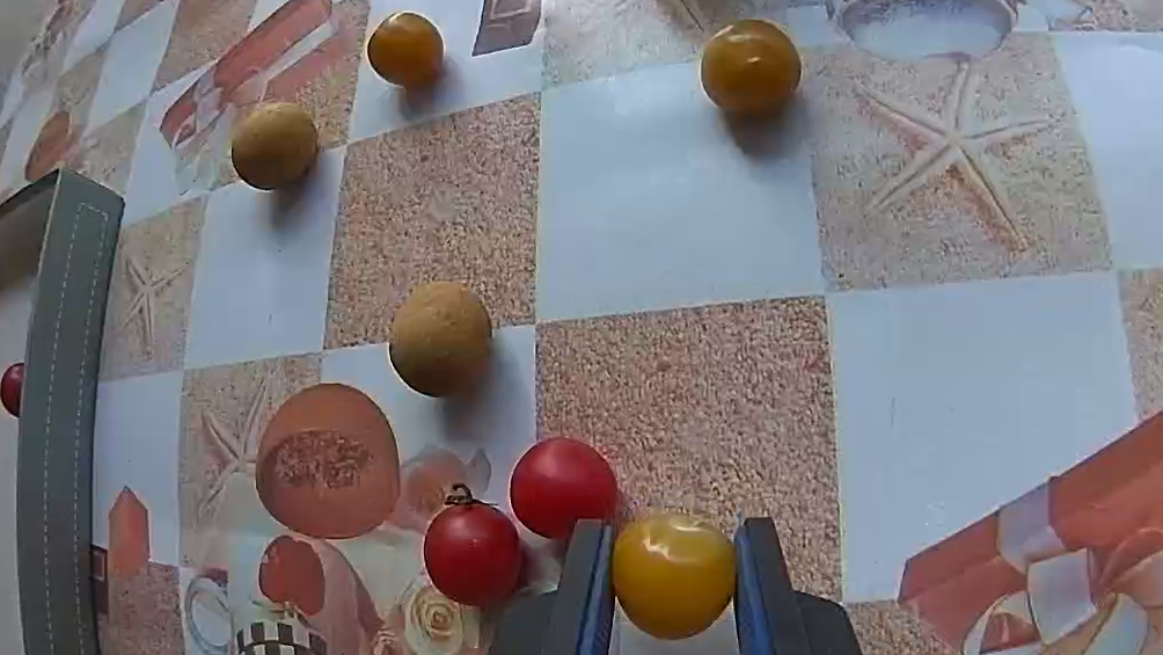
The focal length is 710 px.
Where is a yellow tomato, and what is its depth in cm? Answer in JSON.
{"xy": [671, 563], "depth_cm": 10.9}
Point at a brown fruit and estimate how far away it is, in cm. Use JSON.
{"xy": [278, 139], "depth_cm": 17.6}
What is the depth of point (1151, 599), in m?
0.117
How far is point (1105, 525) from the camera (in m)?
0.123
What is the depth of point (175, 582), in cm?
18.1
